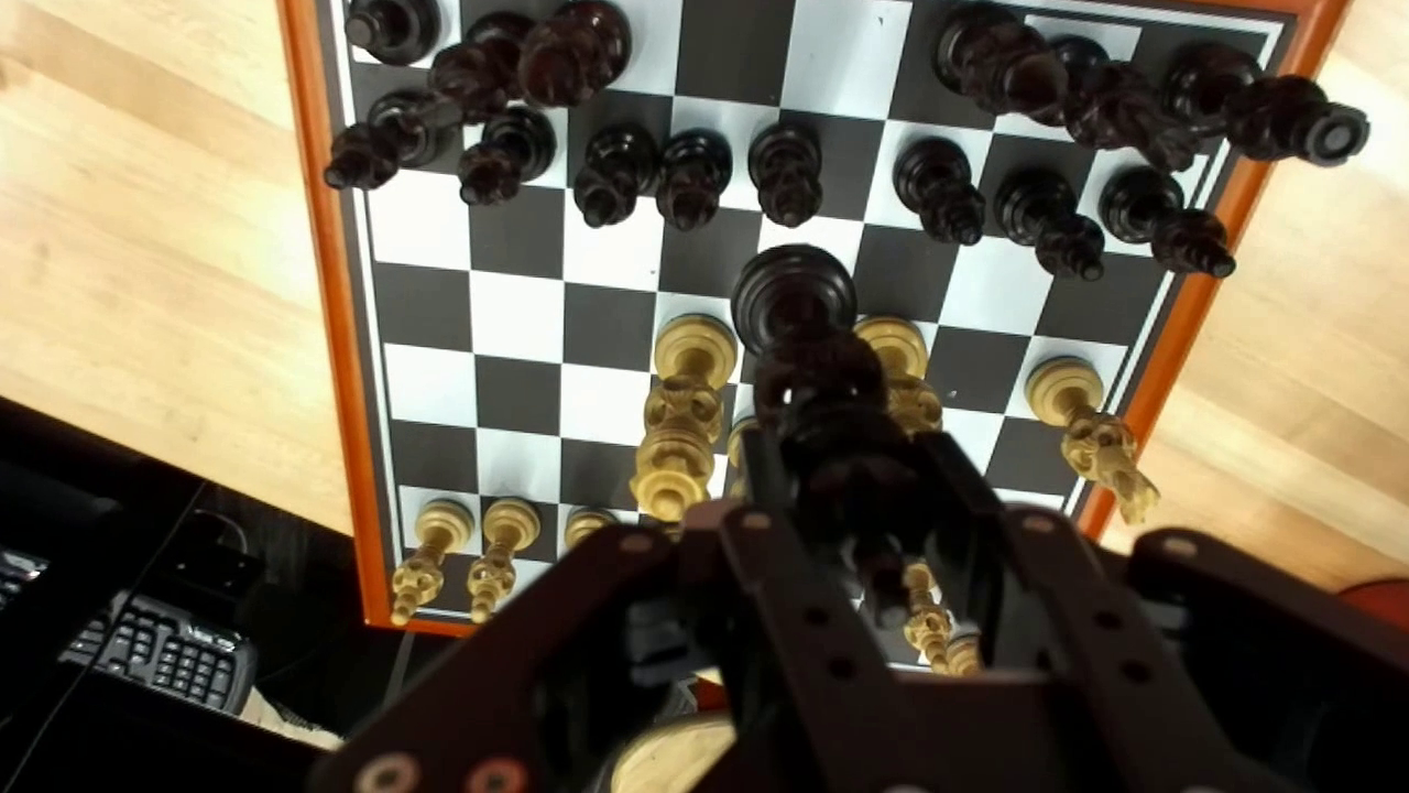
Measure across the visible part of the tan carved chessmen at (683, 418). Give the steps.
True span ≈ 3.0 cm
Opposite edges: (644, 410), (721, 426)
Span in pixels = √((721 - 644)² + (426 - 410)²) = 79 px
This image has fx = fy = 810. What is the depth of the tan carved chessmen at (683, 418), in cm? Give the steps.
Distance = focal length × true span / span in pixels = 810 × 3.0 / 79 = 30.8 cm
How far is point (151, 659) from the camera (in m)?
0.86
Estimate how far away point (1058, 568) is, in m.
0.11
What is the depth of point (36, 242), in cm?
36.5
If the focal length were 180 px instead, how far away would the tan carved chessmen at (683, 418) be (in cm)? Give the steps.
Distance = focal length × true span / span in pixels = 180 × 3.0 / 79 = 6.8 cm
